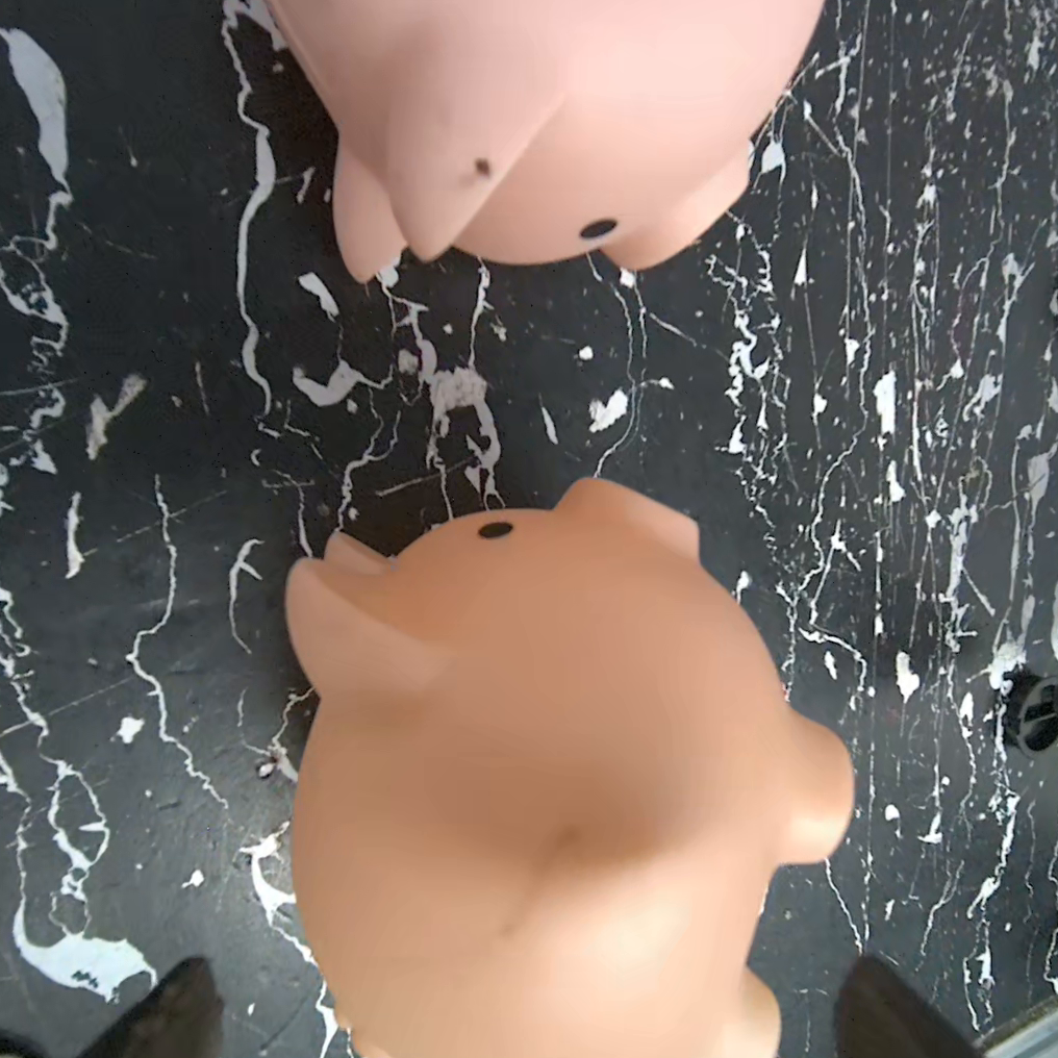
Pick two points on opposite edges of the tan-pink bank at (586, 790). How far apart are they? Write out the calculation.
True span ≈ 10.5 cm
Opposite edges: (297, 798), (851, 783)
Apparent span = √((851 - 297)² + (798 - 783)²) = 554 px
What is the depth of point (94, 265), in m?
0.15
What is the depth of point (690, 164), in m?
0.12
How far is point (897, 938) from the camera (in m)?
0.30
